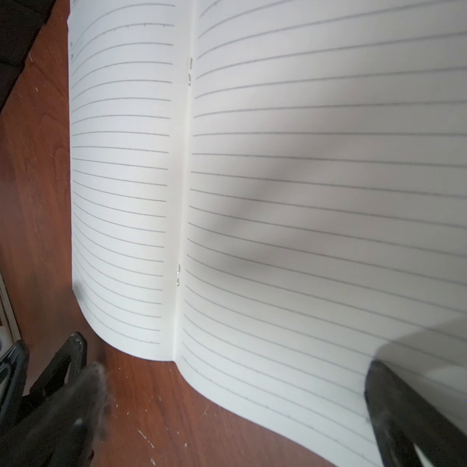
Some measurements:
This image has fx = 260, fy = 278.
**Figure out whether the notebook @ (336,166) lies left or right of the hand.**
right

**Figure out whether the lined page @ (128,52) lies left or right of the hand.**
left

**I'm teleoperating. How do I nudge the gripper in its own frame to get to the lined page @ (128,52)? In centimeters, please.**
Left: 6.0 centimeters; up: 10.4 centimeters; forward: 10.5 centimeters.

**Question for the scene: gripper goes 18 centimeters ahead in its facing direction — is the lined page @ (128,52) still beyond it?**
Nope

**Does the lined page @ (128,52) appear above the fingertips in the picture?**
Yep.

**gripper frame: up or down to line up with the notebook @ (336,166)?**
Up.

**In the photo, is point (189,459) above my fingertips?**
Nope.

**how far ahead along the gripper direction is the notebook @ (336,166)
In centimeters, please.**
Approximately 3.3 centimeters.

